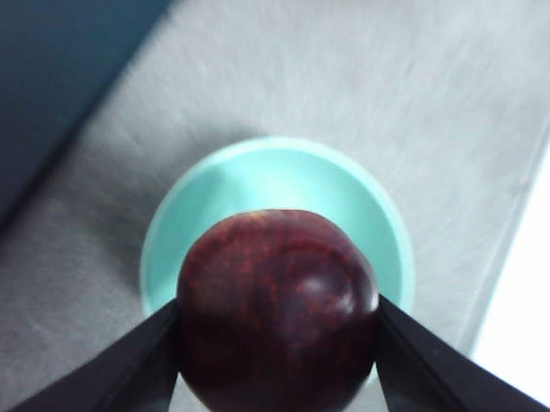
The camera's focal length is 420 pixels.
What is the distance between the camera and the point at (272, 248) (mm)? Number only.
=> 103
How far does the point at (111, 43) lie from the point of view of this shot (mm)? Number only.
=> 246
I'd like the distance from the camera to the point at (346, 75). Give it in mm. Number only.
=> 272
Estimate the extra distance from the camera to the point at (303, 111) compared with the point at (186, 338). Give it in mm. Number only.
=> 156
